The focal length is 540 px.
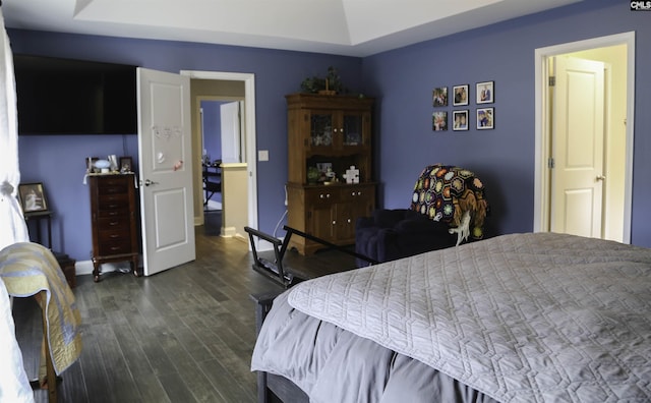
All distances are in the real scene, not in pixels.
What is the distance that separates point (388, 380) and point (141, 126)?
412 centimetres

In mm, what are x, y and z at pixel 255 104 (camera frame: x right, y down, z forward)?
(-809, -1127, 6242)

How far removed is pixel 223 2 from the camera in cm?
515

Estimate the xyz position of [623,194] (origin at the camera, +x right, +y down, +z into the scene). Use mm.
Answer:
(3012, -67, 5445)

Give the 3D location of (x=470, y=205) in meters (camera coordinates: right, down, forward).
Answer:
(1.29, 0.03, 4.80)

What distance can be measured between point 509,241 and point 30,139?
4396 millimetres

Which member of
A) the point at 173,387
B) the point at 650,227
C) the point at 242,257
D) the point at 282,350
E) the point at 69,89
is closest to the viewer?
the point at 282,350

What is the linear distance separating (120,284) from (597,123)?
4714mm

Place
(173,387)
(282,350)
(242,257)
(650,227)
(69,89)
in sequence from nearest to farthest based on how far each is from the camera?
(282,350) → (173,387) → (650,227) → (69,89) → (242,257)

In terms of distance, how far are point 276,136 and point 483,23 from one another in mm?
2624

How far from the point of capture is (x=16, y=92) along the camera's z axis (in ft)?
15.4

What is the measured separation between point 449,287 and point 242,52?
15.6 feet

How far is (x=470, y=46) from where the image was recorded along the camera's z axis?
5.39 meters

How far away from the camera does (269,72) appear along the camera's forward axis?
6273 mm

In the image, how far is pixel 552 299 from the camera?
1.85m

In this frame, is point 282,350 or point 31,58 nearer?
point 282,350

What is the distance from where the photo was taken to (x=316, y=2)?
5.50m

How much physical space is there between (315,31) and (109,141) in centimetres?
244

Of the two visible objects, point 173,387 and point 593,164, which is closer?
point 173,387

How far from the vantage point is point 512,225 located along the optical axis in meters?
5.13

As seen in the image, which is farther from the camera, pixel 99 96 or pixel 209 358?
pixel 99 96

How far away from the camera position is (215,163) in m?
10.4

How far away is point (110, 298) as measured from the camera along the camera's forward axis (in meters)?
4.50
